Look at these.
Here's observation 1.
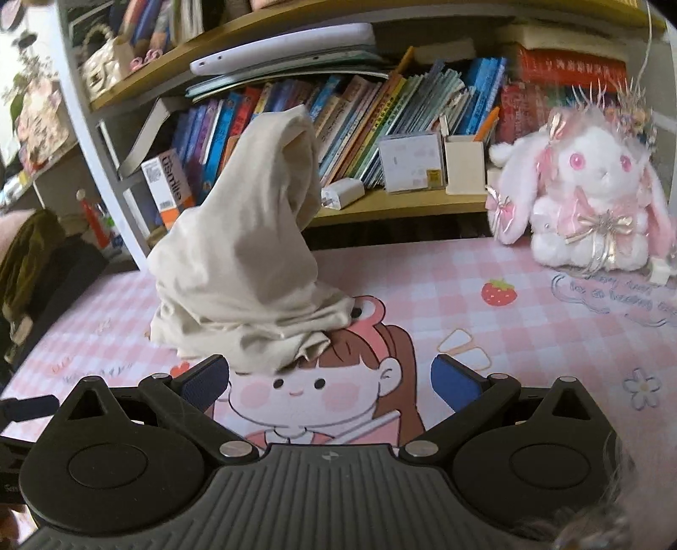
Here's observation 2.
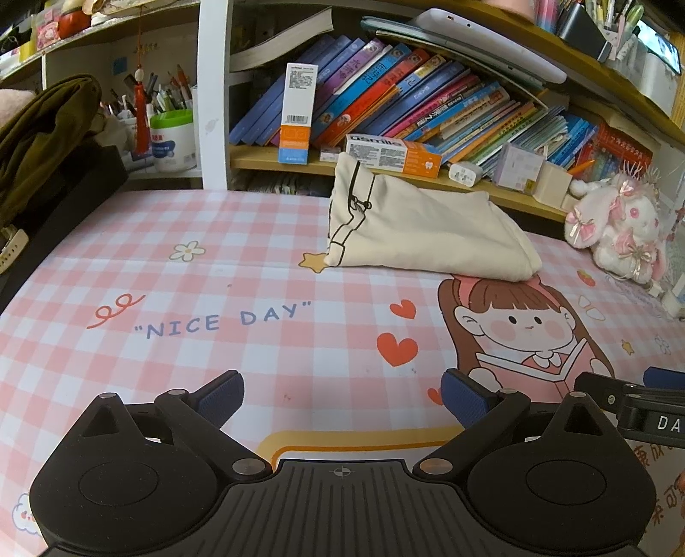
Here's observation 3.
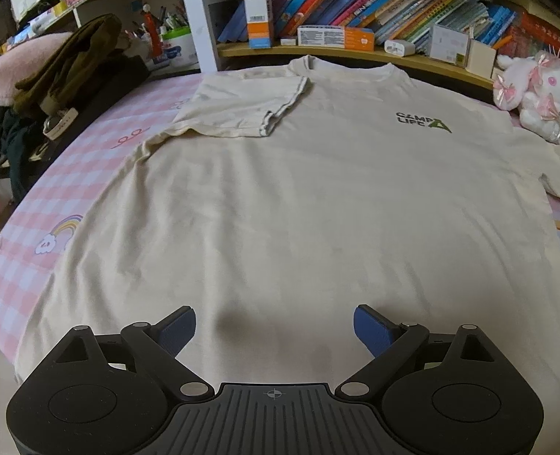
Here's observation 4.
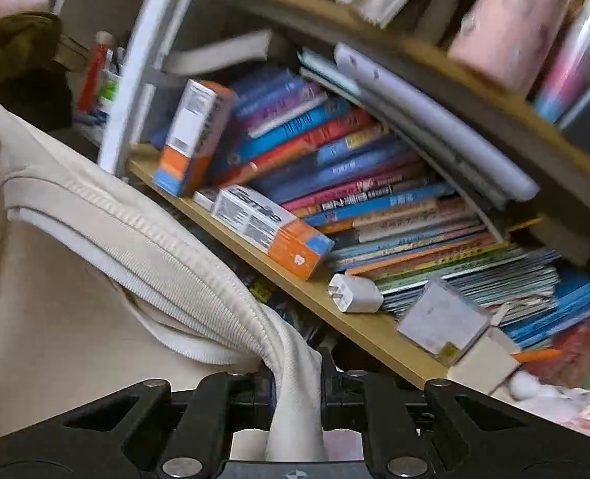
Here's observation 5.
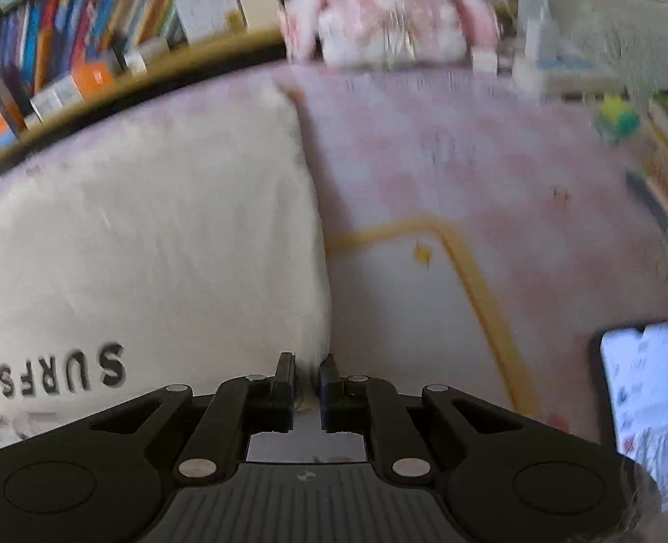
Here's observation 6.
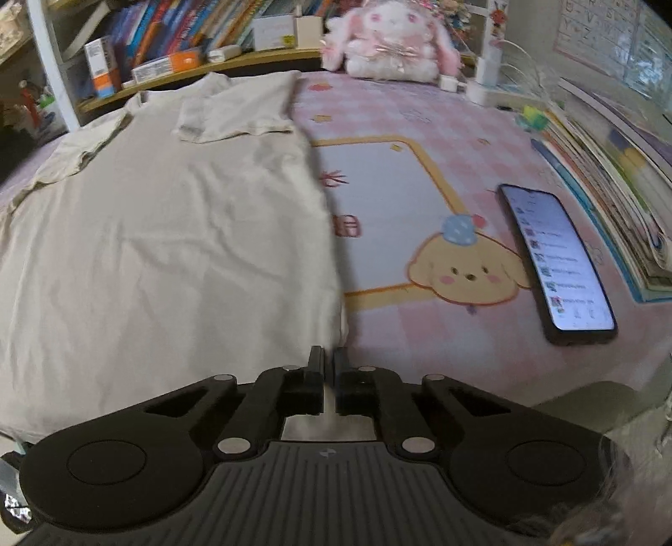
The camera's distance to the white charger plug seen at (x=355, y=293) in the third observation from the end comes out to 42 cm.
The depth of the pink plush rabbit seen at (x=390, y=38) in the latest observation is 39 cm.
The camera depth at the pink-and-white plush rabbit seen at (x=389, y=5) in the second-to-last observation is 29 cm.
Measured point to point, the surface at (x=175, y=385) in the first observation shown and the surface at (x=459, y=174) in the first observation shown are 40 cm apart.
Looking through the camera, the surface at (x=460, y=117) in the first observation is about 36 cm away.
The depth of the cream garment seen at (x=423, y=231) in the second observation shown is 32 cm.
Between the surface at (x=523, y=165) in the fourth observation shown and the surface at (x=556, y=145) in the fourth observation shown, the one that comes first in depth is the surface at (x=556, y=145) in the fourth observation shown.
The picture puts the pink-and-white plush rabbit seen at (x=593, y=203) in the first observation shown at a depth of 22 cm.
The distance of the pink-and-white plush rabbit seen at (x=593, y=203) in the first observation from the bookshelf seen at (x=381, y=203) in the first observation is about 27 cm.
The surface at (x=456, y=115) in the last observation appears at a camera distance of 37 cm.
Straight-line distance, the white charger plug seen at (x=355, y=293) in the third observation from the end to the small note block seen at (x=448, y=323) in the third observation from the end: 12 cm.
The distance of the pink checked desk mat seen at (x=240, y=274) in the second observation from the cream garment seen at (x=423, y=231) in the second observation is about 19 cm.
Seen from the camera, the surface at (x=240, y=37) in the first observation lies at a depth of 31 cm.
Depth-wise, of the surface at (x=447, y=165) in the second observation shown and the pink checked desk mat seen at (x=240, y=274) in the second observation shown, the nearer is the pink checked desk mat seen at (x=240, y=274) in the second observation shown.
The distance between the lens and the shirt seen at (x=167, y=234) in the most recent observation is 23 cm.
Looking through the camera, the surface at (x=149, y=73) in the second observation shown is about 47 cm away.
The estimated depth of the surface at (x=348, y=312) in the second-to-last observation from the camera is 20 cm.
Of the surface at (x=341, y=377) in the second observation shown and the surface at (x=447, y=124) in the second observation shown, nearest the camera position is the surface at (x=341, y=377) in the second observation shown.
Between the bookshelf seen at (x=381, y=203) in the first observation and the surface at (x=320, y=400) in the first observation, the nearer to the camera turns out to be the surface at (x=320, y=400) in the first observation.
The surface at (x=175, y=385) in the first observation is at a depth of 9 cm.
